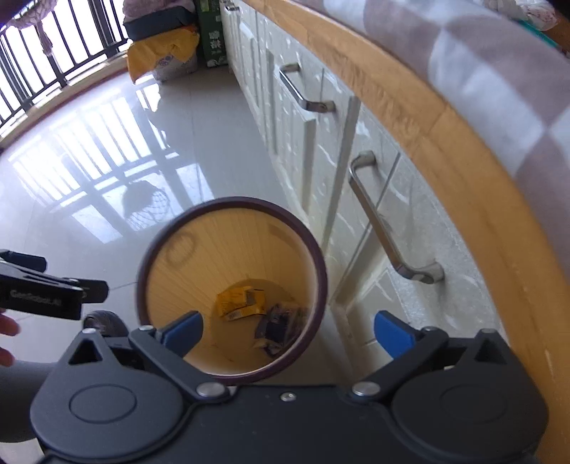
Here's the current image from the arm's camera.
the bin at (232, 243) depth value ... 43 centimetres
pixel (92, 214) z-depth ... 68 centimetres
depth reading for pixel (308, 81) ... 24 centimetres
